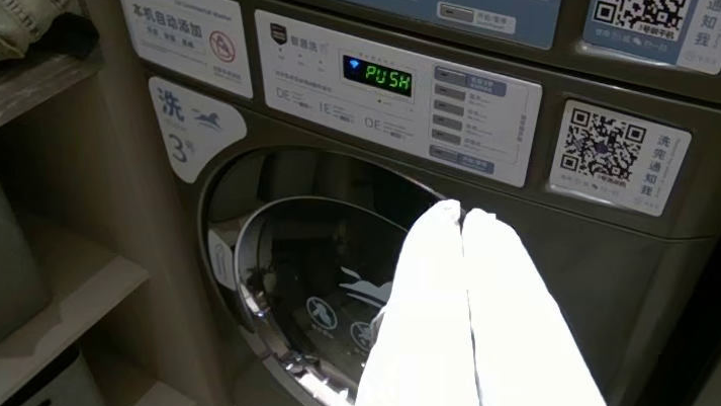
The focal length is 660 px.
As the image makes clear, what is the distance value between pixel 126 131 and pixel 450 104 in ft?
1.704

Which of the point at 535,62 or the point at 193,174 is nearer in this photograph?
the point at 535,62

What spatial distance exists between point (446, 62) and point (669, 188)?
21.5 centimetres

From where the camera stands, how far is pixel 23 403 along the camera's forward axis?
108.8 cm

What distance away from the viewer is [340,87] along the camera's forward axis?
25.61 inches

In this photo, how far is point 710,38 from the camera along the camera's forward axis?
0.460 metres

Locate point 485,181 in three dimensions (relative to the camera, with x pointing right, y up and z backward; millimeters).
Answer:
(117, 19, -627)

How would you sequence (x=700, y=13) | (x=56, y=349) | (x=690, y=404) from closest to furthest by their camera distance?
(x=700, y=13)
(x=690, y=404)
(x=56, y=349)

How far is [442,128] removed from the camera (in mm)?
614

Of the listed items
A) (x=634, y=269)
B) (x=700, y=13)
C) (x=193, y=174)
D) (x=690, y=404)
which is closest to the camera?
(x=700, y=13)

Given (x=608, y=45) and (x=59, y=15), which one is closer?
(x=608, y=45)

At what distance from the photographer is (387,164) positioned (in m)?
0.681

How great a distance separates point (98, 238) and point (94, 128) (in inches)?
11.51

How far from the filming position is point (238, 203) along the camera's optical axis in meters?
0.888

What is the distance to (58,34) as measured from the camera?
821mm

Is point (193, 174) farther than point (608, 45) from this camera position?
Yes

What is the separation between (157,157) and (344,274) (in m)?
0.331

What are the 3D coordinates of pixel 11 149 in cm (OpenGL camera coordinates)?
(-58.3, 8.6, -115.5)

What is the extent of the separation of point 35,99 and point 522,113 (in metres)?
0.567

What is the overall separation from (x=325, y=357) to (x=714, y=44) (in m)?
0.698

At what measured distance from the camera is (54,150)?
3.531ft

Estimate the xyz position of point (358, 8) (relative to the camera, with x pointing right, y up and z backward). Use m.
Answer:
(-0.002, 0.164, -0.587)

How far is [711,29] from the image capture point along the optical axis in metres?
0.456
